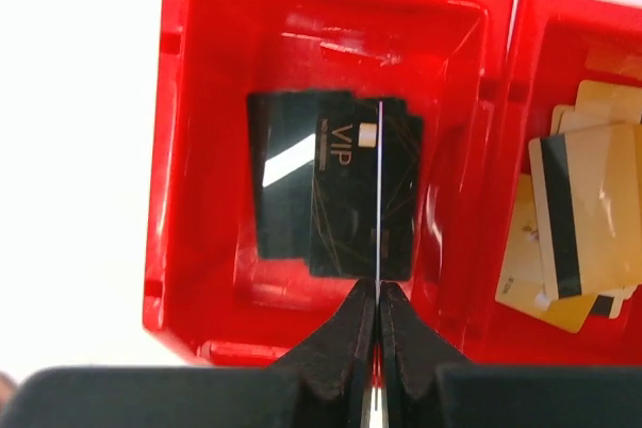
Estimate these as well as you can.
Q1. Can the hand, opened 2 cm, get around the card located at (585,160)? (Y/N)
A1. N

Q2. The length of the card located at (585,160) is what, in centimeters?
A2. 8.5 cm

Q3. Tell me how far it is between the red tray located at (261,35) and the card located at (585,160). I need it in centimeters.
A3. 17.3 cm

